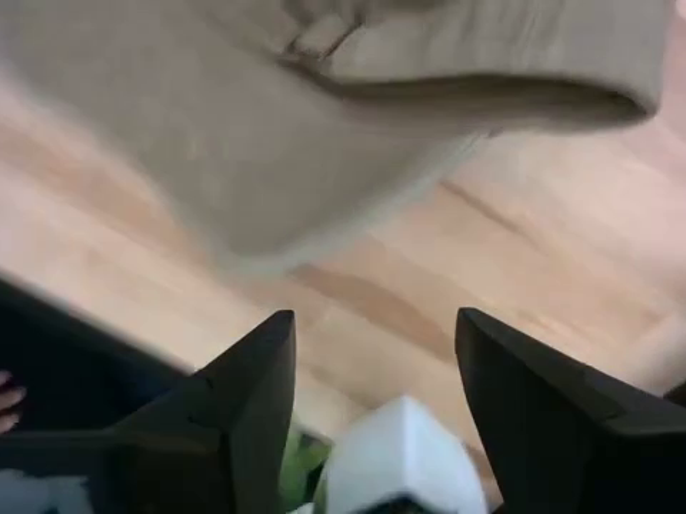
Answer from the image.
Seen from the camera, the spot at x=668, y=86 lies at a depth of 17 centimetres.
The estimated distance from the spot at x=488, y=439 to the spot at x=603, y=286 is 15 centimetres.
A straight line from the spot at x=620, y=122 to the spot at x=29, y=311 would be 31 centimetres long.
The spot at x=75, y=284 appears at a camera distance of 25 centimetres.
Measured from the camera, the spot at x=29, y=311 sits behind the spot at x=603, y=286 by 6 centimetres.
